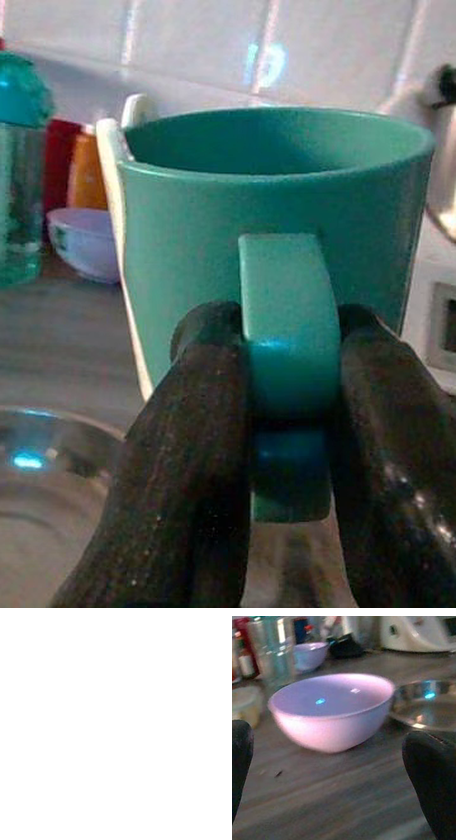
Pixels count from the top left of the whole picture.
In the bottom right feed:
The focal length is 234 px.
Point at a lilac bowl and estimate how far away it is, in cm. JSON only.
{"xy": [330, 709], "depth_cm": 31.9}
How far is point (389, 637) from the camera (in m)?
0.704
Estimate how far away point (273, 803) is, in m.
0.217
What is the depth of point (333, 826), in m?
0.187
